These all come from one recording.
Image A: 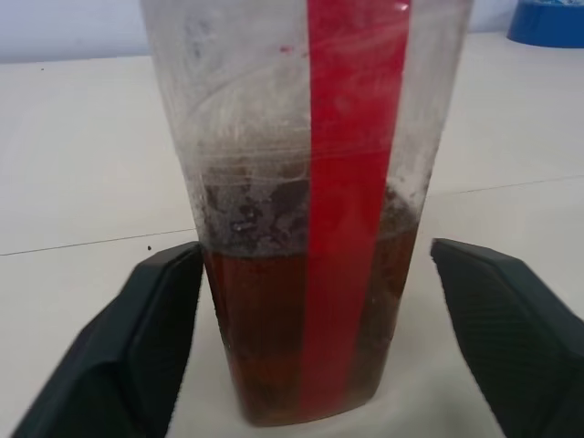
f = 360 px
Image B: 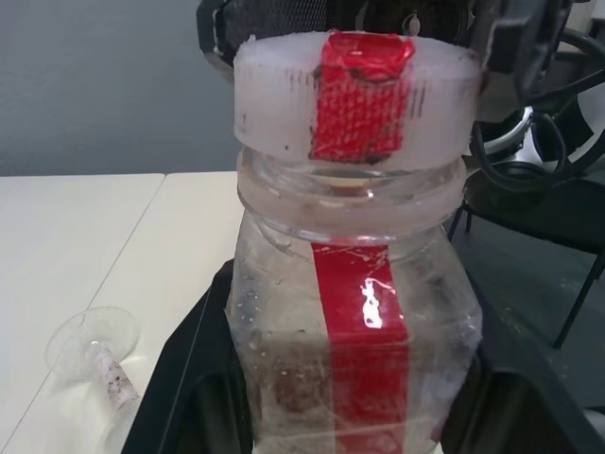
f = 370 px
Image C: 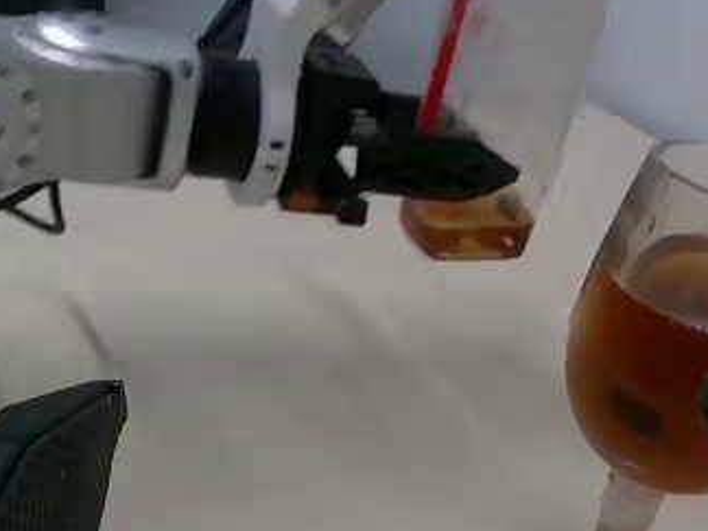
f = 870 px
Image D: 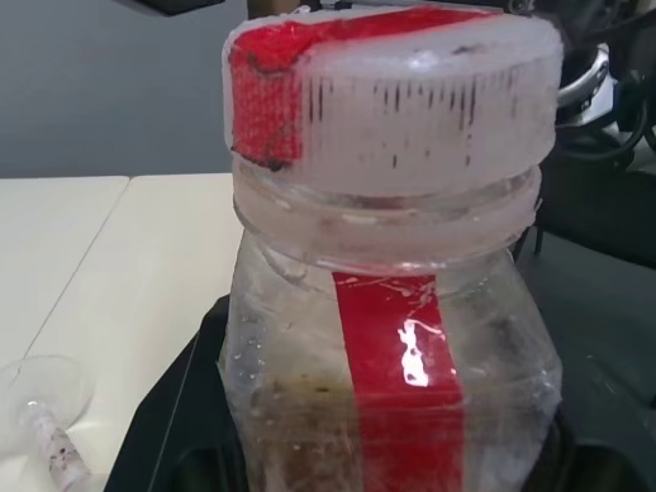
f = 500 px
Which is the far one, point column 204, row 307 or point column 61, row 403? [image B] point column 61, row 403
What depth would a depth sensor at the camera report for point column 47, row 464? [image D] about 11 inches
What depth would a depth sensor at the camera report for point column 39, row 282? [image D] about 17 inches
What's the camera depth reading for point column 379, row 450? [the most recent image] about 2 inches
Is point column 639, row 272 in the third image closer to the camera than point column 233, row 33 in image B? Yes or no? no
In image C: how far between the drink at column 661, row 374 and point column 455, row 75 about 7 inches
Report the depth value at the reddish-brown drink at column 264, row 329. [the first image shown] about 3 inches
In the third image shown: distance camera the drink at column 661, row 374 about 8 inches
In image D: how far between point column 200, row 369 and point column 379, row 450 about 1 inch
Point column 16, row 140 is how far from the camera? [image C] about 11 inches
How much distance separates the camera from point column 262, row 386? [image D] about 2 inches
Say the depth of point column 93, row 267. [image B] about 17 inches
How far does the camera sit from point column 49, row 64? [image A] about 16 inches
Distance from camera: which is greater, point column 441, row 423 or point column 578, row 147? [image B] point column 578, row 147
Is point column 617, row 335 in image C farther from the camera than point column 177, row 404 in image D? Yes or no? yes
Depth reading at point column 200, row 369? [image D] about 3 inches
